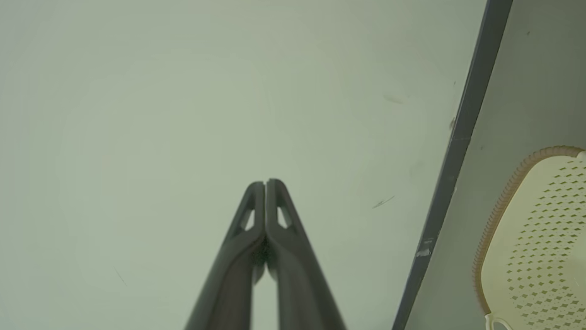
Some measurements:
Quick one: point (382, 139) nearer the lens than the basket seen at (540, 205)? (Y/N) N
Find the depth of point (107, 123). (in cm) about 48.9 cm
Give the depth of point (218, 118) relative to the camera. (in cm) about 55.2 cm
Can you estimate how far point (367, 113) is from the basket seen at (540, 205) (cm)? about 30.1 cm
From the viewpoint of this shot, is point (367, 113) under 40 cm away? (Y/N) N
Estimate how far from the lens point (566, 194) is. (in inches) about 17.4 in
